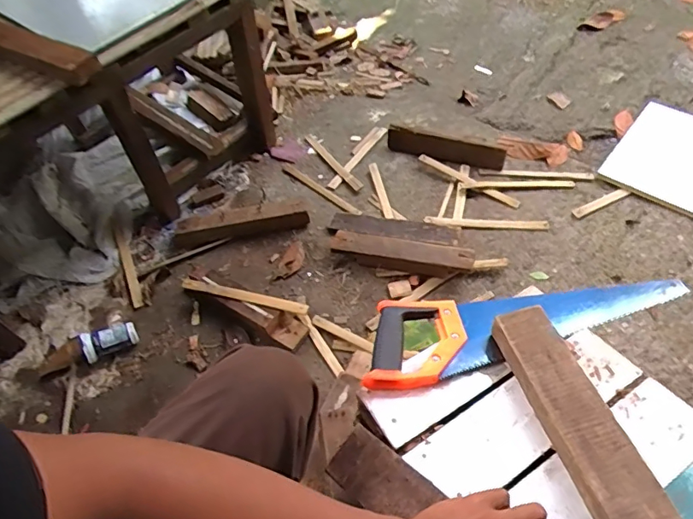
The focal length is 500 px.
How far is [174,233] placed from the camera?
124.8cm

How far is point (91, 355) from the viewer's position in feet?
3.387

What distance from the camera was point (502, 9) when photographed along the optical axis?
2.033 meters

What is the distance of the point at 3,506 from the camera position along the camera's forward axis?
0.854 feet

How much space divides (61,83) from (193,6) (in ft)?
1.111

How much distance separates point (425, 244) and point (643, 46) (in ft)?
4.151

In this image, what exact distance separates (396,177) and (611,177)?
54.6cm

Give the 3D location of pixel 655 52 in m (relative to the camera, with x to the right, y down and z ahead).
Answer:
(1.055, -0.707, 1.715)

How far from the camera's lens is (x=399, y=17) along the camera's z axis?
204.4cm

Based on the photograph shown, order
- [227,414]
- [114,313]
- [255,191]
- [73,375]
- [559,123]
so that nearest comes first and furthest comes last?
[227,414], [73,375], [114,313], [255,191], [559,123]

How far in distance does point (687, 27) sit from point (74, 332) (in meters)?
2.195

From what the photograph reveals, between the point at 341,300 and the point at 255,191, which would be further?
the point at 255,191

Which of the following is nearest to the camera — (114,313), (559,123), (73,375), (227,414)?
(227,414)

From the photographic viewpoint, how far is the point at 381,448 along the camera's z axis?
51.5 cm

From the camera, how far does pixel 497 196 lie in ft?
4.195

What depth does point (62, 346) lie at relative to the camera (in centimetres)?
108.3

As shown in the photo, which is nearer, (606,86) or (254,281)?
(254,281)

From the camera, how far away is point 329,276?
115.8 cm

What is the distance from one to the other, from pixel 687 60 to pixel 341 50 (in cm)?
118.1

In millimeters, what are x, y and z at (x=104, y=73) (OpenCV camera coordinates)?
(-416, -320, 866)

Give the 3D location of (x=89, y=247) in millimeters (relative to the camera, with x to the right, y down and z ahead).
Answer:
(-631, -30, 1234)

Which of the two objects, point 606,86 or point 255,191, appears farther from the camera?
point 606,86

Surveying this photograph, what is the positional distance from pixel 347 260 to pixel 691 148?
987mm
